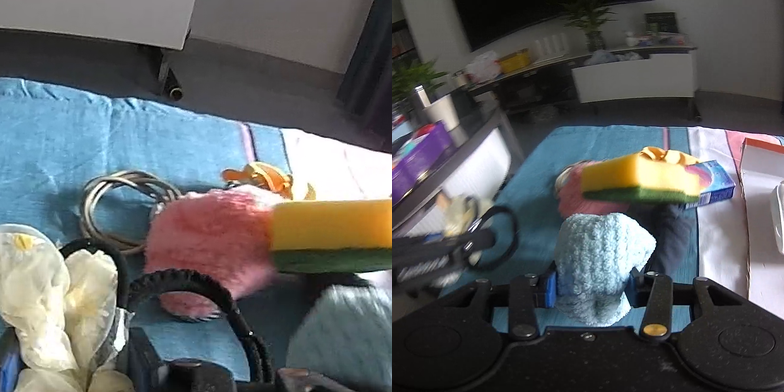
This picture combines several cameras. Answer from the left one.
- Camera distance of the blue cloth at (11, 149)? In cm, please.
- 32.9 centimeters
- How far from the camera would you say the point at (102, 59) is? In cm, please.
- 139.3 centimeters
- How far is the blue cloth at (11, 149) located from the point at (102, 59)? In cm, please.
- 113.4 centimeters
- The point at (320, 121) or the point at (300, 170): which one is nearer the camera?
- the point at (300, 170)
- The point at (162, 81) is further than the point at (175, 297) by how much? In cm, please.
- 107.4 centimeters
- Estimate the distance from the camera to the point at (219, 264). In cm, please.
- 22.8 centimeters
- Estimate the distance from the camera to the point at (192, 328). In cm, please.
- 24.8 centimeters
